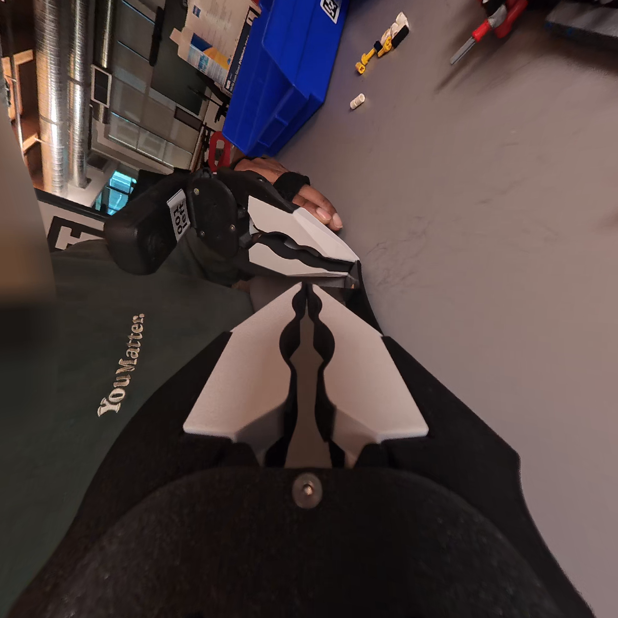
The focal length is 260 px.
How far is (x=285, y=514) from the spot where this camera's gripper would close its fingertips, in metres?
0.118

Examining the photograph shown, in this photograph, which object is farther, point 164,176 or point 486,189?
point 164,176

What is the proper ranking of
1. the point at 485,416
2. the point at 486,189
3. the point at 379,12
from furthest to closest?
the point at 379,12, the point at 486,189, the point at 485,416

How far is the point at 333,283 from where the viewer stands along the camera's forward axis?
0.804 ft

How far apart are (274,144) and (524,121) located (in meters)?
0.432

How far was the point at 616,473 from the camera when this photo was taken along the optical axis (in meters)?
0.087

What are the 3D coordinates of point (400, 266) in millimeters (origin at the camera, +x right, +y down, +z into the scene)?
(66, -31, 186)

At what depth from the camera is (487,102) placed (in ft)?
0.524

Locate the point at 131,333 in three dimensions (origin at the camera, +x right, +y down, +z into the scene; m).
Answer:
(-0.202, 0.028, 0.294)

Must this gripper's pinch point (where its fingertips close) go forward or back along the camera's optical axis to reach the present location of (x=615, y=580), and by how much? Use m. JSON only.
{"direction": "back", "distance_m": 0.071}

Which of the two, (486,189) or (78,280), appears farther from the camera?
(78,280)

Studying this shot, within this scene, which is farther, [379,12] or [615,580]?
[379,12]

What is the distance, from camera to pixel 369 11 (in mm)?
327

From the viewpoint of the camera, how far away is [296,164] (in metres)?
0.406

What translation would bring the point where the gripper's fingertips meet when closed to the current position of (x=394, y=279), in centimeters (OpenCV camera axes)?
(6.1, -0.7, 3.5)

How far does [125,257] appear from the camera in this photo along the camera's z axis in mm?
184

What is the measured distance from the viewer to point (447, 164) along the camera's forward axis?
17.3 centimetres

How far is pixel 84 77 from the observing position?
169.53 inches

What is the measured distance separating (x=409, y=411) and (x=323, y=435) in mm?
145

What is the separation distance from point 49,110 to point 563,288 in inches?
258.81

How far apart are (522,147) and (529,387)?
123mm

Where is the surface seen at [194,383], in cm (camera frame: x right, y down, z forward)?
(-3.3, 2.2, 7.6)

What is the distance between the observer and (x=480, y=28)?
0.510 feet

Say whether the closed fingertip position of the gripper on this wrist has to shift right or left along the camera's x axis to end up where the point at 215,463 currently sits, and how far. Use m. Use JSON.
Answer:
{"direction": "left", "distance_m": 0.021}

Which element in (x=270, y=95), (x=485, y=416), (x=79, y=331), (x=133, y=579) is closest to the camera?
(x=133, y=579)

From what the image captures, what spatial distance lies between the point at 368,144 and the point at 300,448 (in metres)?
0.295

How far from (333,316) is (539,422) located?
9.4cm
